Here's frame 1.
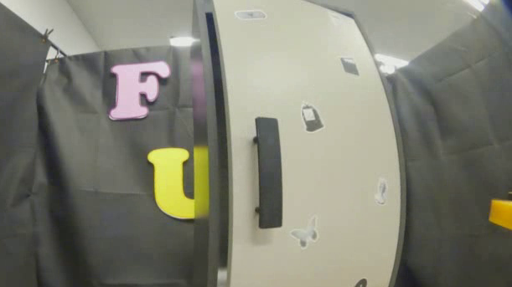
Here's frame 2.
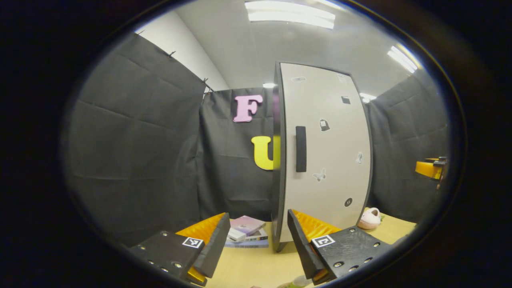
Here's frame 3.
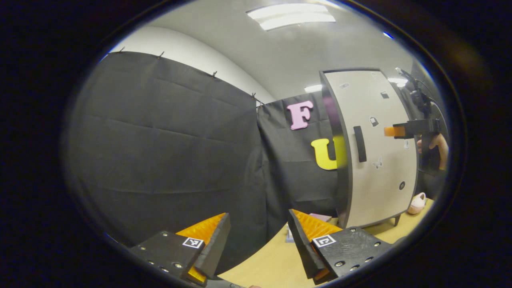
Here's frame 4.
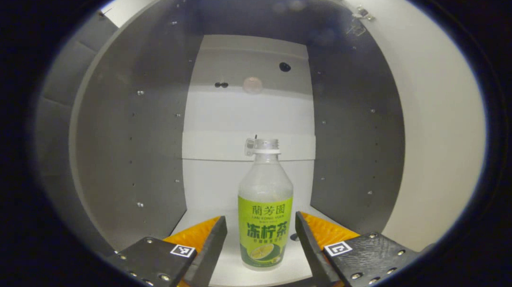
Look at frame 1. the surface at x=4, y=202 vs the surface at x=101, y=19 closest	the surface at x=4, y=202
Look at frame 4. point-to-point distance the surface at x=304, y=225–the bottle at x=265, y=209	4.3 centimetres
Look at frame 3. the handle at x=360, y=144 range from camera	35.8 centimetres
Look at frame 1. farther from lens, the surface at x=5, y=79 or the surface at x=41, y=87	the surface at x=41, y=87
